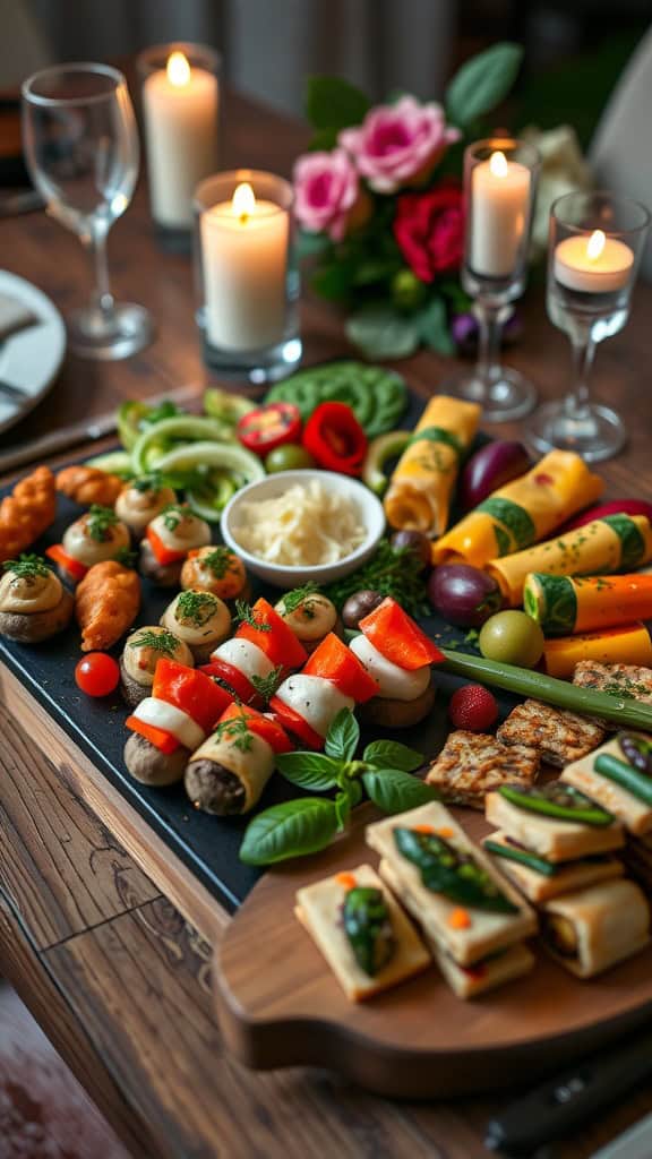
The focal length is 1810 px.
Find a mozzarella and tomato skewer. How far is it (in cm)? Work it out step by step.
Pixel: (172, 722)
Edges: (139, 780), (199, 672)
Span in pixels = sqrt((199 - 139)^2 + (780 - 672)^2) = 124 px
True span: about 6.2 cm
Distance from the camera = focal length * true span / span in pixels = 1810 * 6.2 / 124 = 90.5 cm
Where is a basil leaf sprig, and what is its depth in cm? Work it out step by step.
Pixel: (340, 778)
Edges: (240, 850), (408, 747)
Span in pixels = sqrt((408 - 240)^2 + (850 - 747)^2) = 197 px
True span: about 9.5 cm
Distance from the camera = focal length * true span / span in pixels = 1810 * 9.5 / 197 = 87.3 cm
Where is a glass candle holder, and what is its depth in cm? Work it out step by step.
Pixel: (496, 267)
Edges: (494, 420), (500, 137)
Span in pixels = sqrt((500 - 494)^2 + (420 - 137)^2) = 283 px
True span: about 17.5 cm
Distance from the camera = focal length * true span / span in pixels = 1810 * 17.5 / 283 = 111.9 cm
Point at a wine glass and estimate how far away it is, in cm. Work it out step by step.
Pixel: (87, 187)
Edges: (71, 63), (112, 358)
Span in pixels = sqrt((112 - 71)^2 + (358 - 63)^2) = 298 px
True span: about 19.4 cm
Distance from the camera = focal length * true span / span in pixels = 1810 * 19.4 / 298 = 117.8 cm
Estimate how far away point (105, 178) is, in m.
1.186
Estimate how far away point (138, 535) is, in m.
1.043
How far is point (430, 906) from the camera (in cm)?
81.4
